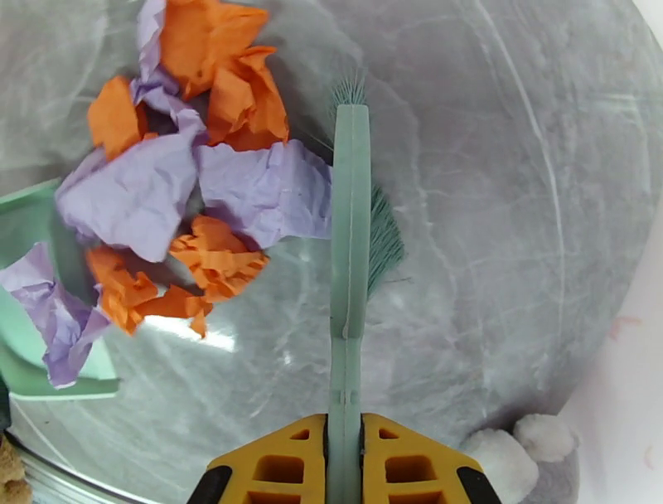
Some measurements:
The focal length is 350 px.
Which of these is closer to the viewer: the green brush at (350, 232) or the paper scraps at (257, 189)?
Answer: the green brush
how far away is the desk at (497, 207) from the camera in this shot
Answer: around 21.6 centimetres
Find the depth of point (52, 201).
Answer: around 13.9 centimetres
